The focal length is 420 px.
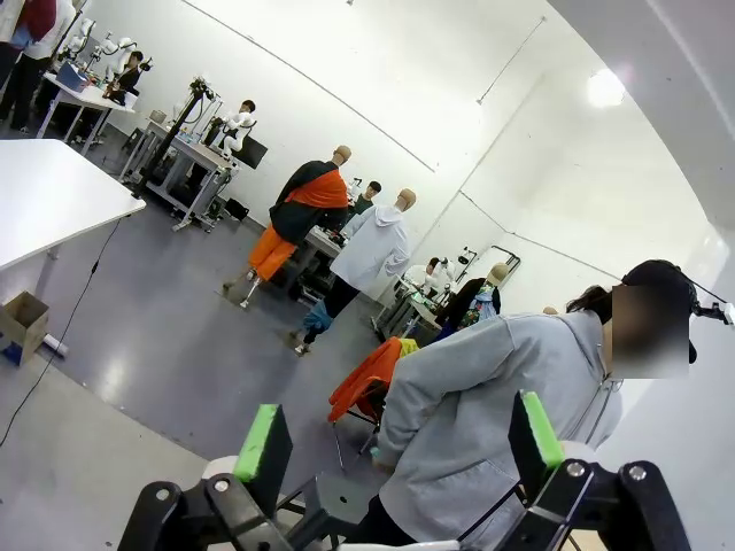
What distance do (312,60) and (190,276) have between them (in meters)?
3.564

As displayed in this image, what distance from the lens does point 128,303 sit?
98.30 inches

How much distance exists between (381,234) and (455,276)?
2404mm

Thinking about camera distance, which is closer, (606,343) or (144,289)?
(606,343)

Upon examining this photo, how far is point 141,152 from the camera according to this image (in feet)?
14.655

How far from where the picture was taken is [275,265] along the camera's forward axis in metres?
3.687

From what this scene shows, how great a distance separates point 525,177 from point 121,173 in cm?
516.4

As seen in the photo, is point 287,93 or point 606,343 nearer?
point 606,343

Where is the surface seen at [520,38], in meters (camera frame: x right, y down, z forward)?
(1.931, -3.092, 4.401)

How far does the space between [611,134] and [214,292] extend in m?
4.628

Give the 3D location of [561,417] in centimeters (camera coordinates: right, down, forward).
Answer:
(37.7, 26.5, 72.8)

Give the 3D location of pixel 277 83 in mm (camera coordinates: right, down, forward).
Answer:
(-1268, -2768, 5247)

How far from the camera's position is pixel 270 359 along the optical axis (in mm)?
3173

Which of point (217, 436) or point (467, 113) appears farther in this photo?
point (467, 113)

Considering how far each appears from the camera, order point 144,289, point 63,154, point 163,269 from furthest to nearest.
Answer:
point 163,269 > point 144,289 > point 63,154

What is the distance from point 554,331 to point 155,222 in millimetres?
4208

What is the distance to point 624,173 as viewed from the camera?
3549 mm

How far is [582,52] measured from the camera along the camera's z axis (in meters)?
3.978

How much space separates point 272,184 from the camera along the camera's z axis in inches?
226.58

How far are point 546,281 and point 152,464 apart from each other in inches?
152.64

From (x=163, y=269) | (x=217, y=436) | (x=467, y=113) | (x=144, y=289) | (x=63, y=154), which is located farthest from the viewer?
(x=467, y=113)

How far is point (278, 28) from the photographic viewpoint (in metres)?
5.012

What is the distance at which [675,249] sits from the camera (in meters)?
2.409
